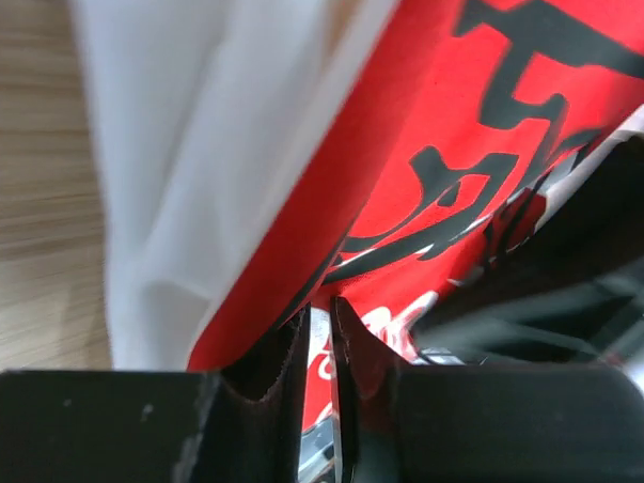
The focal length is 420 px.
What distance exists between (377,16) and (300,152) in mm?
29

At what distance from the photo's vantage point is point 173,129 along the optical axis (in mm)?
69

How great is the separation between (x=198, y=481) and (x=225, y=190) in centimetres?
5.9

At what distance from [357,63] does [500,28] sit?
0.041 meters

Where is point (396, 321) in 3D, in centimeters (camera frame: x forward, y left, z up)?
(17.8, -3.2, -3.4)

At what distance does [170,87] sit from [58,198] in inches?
0.94

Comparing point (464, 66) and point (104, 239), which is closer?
point (104, 239)

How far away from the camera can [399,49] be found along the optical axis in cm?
8.3

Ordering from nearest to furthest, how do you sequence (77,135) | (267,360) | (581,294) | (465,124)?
(77,135), (267,360), (465,124), (581,294)

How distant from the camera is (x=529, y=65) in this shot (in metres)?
0.111

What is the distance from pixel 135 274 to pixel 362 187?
0.183 feet

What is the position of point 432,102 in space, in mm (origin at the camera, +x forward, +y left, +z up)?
(100, -26, 33)

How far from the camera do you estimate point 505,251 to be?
0.193m

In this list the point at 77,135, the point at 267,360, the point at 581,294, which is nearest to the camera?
the point at 77,135

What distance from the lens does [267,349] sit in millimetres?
92

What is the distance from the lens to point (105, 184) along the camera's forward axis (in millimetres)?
68

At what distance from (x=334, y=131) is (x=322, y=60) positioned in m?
0.017

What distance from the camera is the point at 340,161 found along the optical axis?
0.094 m

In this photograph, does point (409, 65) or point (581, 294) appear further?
point (581, 294)

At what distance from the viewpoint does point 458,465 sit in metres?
0.029

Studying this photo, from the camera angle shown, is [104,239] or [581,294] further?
[581,294]

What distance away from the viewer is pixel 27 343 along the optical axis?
8.1 cm

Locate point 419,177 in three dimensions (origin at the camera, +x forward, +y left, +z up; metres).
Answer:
(0.120, -0.028, 0.018)
